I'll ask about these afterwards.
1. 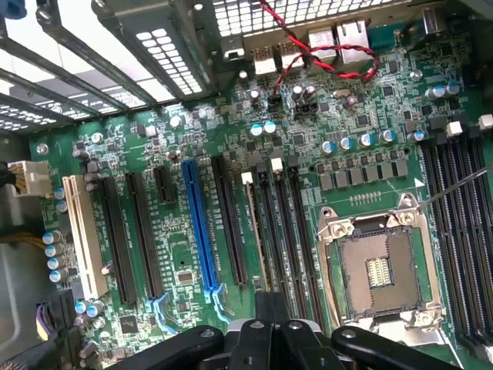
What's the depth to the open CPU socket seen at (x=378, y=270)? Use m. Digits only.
0.211
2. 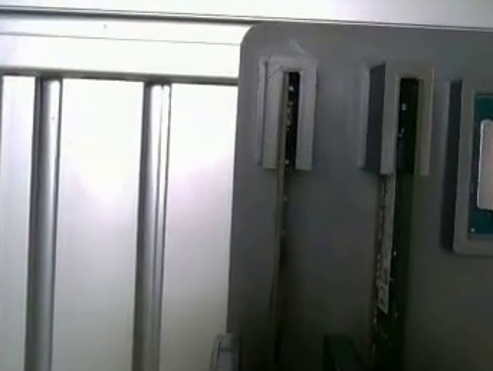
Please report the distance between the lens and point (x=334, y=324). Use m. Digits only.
0.202
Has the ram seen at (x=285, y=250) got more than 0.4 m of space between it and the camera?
No
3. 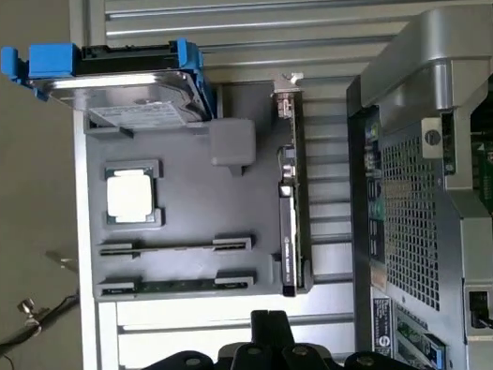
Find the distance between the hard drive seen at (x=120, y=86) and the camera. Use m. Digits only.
0.227
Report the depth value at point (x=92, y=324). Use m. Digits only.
0.367
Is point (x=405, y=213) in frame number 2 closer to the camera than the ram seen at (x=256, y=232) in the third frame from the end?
Yes
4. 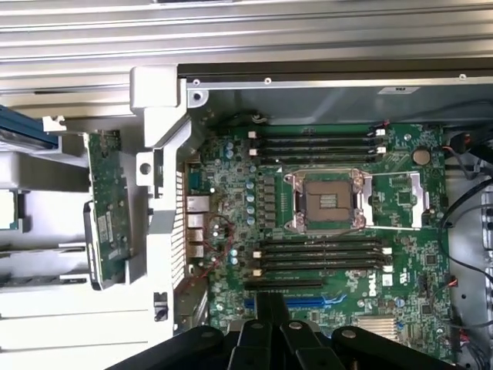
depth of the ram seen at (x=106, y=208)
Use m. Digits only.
0.309
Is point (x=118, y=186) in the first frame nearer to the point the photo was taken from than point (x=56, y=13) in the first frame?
No
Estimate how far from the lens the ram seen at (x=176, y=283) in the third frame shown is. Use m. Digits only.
0.355
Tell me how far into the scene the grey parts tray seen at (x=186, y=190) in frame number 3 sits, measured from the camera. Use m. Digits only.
0.364
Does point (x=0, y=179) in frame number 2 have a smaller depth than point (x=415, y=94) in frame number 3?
Yes
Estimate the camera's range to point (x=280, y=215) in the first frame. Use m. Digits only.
0.209
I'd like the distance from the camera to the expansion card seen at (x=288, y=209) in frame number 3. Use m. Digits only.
0.287
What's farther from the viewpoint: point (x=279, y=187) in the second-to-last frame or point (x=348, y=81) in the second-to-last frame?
point (x=348, y=81) in the second-to-last frame
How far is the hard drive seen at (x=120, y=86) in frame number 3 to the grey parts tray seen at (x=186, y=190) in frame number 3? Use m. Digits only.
0.154
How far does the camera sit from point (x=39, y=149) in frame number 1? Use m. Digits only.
0.219
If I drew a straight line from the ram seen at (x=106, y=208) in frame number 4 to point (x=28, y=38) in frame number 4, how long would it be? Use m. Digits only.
0.266
